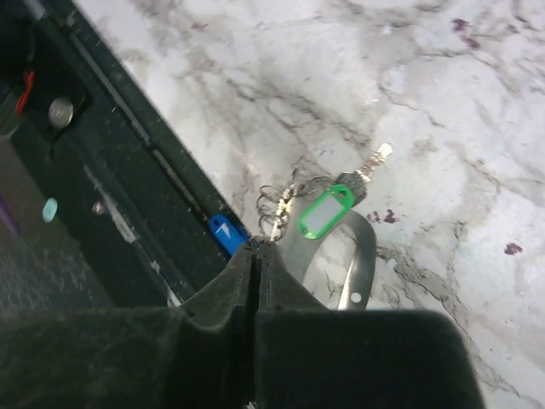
Q: Determine if the end effector, advanced 0.07 m along its pointing direction, would still be short of the blue-tagged key near (227,234).
A: Yes.
Q: How far is the green-tagged key near (320,217) from my fingertips?
A: 0.111 m.
Q: Where along the depth axis is the small dark stain near (512,249), counting from the camera?
A: 0.216 m.
Q: If the jaws kept going straight ahead, would they pass within 0.05 m of the blue-tagged key near (227,234)?
A: No.
Q: Which way should I jog the tool to line it up with the small dark stain near (512,249), left or right?
A: Right.
